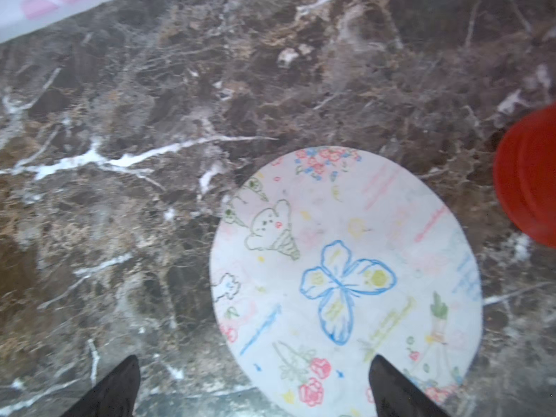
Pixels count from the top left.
| viewer distance to the spot at (x=373, y=390) | 9.3 centimeters |
| viewer distance to the spot at (x=364, y=61) | 18.8 centimeters |
| viewer distance to the spot at (x=88, y=141) | 17.6 centimeters |
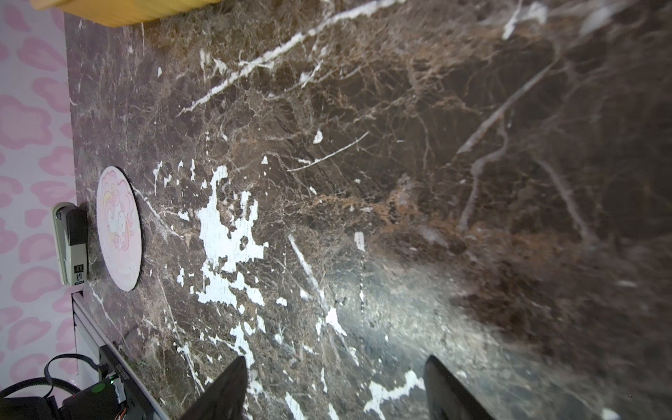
| viewer distance to the spot at (x=102, y=368) | 41.7 centimeters |
| viewer distance to the spot at (x=322, y=183) | 15.7 centimeters |
| viewer distance to the spot at (x=386, y=30) | 12.7 centimeters |
